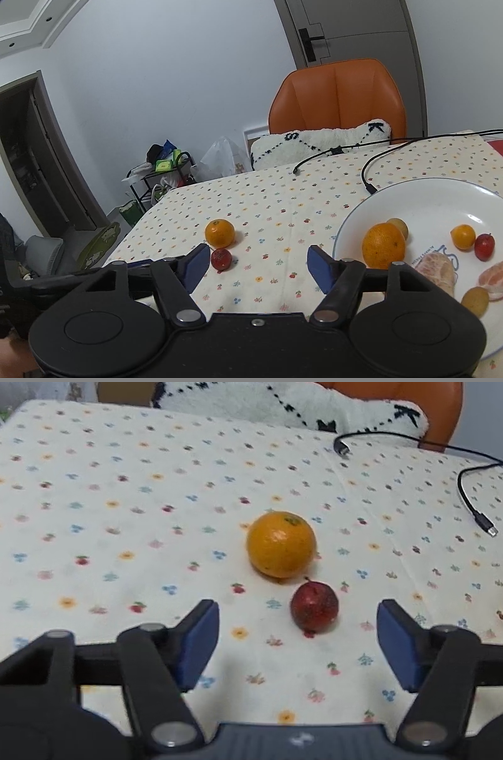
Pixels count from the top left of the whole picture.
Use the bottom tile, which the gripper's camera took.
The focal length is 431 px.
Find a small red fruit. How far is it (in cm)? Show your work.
Pixel: (314, 606)
Endpoints: (296, 589), (333, 626)
Apparent size = sqrt((333 - 296)^2 + (626 - 589)^2) = 52 px
Actual size ≈ 2.7 cm
Depth = focal length * actual size / apparent size = 431 * 2.7 / 52 = 22.4 cm
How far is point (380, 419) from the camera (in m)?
0.709
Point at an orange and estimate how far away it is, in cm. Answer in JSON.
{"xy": [281, 544], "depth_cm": 22.8}
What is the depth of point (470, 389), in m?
1.518
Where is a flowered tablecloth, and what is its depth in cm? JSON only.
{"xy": [86, 491], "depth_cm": 25.9}
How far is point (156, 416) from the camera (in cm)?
37.6
